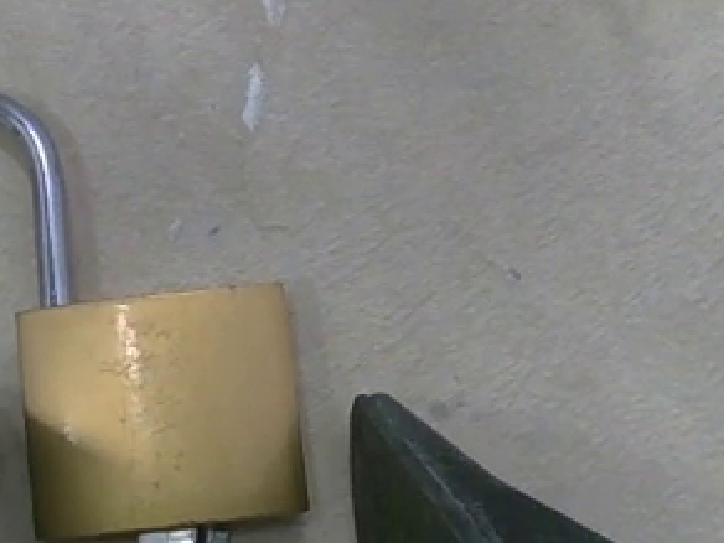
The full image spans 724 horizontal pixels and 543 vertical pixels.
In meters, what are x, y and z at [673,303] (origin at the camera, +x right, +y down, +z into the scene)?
(0.044, 0.005, 0.166)

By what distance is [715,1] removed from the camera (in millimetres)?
174

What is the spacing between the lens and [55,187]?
0.152 m

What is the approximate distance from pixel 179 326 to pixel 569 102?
0.225ft

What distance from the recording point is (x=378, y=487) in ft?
0.423

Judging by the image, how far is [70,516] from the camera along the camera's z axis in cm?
13.6

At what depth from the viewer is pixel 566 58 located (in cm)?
16.9

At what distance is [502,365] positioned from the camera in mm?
160

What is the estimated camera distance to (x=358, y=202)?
0.161 meters

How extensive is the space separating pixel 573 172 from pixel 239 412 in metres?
0.063

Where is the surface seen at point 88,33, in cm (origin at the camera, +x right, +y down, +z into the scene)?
(-4.1, -3.6, 15.8)

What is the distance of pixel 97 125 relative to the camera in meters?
0.156

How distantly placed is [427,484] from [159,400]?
4.4cm

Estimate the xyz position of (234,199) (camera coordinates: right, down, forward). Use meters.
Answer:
(-0.019, -0.010, 0.158)

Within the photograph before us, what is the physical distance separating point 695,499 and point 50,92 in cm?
11.0

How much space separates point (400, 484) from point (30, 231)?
70mm

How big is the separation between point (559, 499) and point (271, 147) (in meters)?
0.065

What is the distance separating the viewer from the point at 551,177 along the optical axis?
166 millimetres
